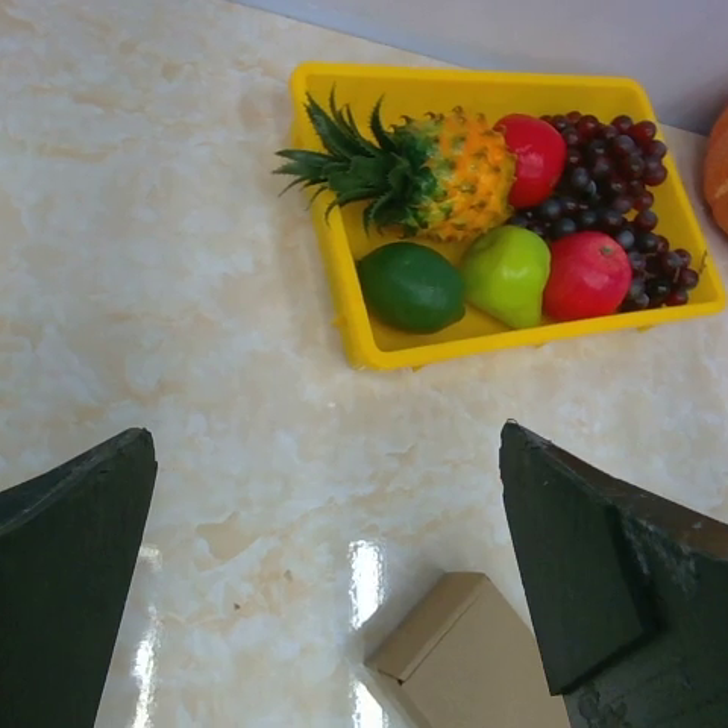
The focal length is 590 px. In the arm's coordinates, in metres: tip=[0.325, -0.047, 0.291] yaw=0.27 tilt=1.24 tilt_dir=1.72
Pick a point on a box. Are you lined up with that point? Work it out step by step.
Box: at (458, 666)
Where the gripper would land, going straight down: (193, 527)
Gap right in the image ≈ 0.166 m
Gap up in the image ≈ -0.083 m
Image right, in the arm's axes = (cos(yaw), sin(yaw)) = (cos(0.27), sin(0.27)) = (0.964, 0.267)
Image up, in the arm's axes = (-sin(yaw), cos(yaw)) = (-0.267, 0.964)
Move = gap right × image right + gap up × image up = 0.166 × (0.964, 0.267) + (-0.083) × (-0.267, 0.964) = (0.182, -0.036) m
Target = tip + move = (0.325, -0.047) + (0.182, -0.036) = (0.507, -0.083) m
Distance to move = √(0.182² + (-0.036)²) = 0.186 m
Lined up (within 0.02 m)? 0.186 ≥ 0.02, so no
